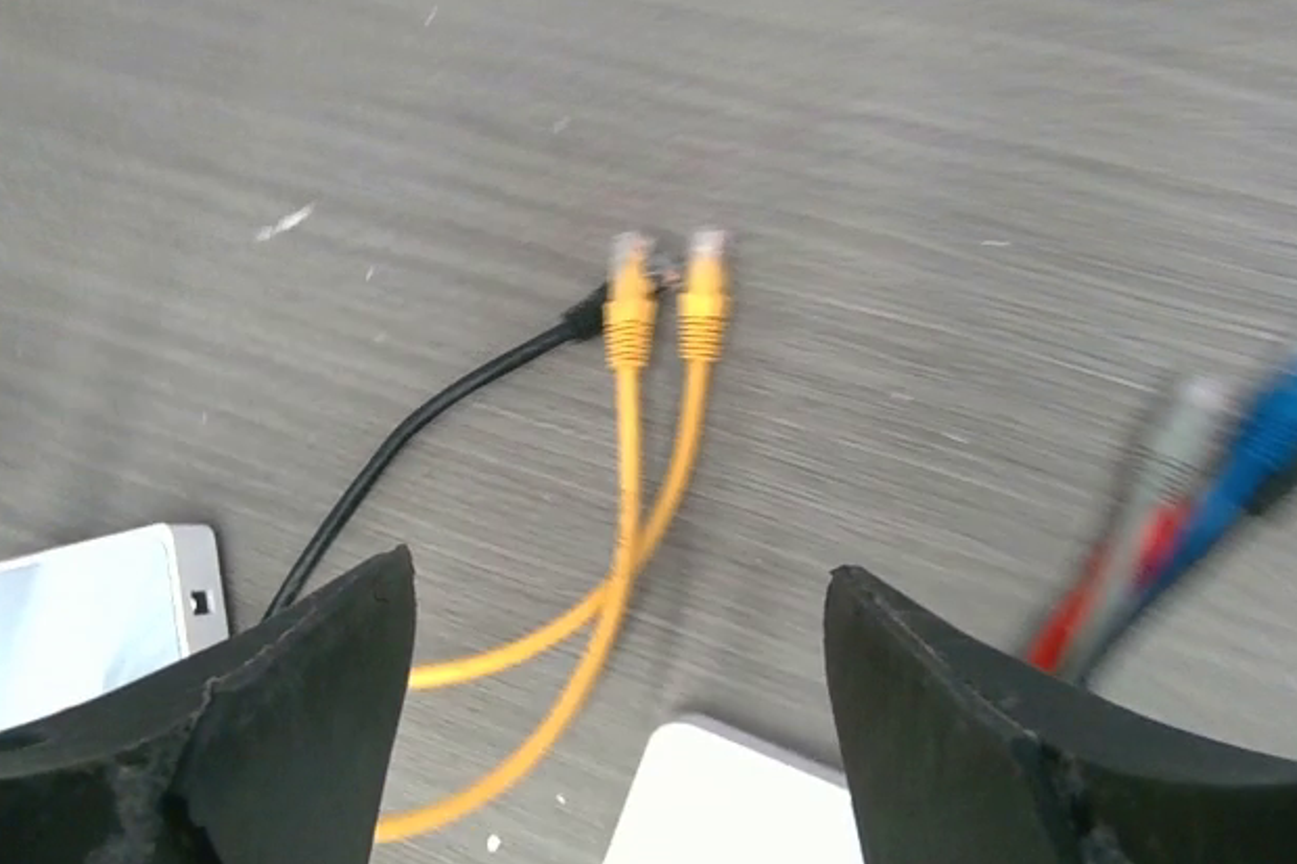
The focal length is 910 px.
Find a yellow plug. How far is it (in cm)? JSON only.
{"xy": [703, 308], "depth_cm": 29.7}
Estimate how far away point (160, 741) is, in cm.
7.5
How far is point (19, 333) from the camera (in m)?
0.37
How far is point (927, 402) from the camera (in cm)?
29.1
